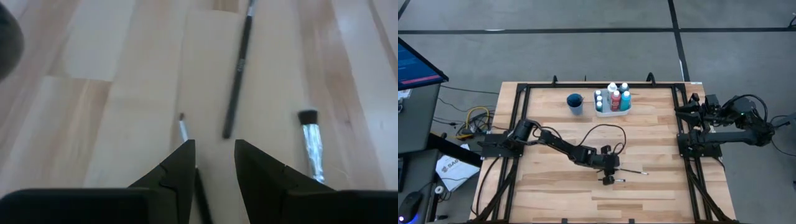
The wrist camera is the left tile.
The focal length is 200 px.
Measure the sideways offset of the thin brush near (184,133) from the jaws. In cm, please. 2.0 cm to the left
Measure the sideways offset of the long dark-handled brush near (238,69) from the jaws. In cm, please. 1.7 cm to the right
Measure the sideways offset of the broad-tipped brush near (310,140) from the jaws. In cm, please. 6.1 cm to the right
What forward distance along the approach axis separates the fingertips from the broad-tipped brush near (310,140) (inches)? 0.7 in
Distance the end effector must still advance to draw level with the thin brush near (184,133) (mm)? 16 mm
